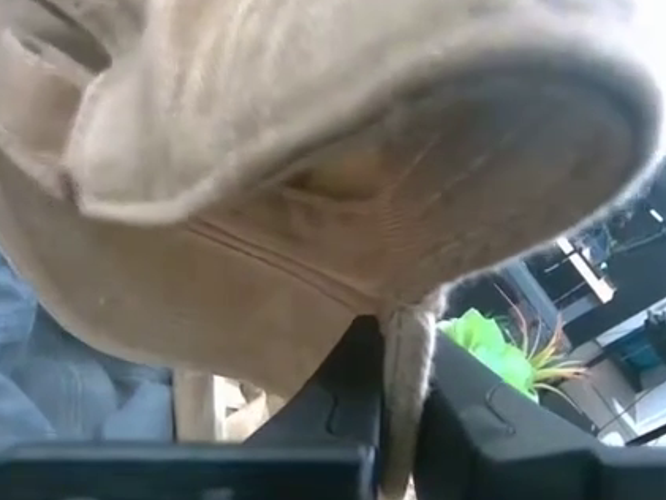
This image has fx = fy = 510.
Next: point <497, 208> or point <306, 263>, which is closer to the camera?
Point <497, 208>.
i need the depth for point <19, 187>
Give it in cm.
10.6 cm.
Work out which of point <274, 76> and point <497, 299> is closer to the camera.
Point <274, 76>.
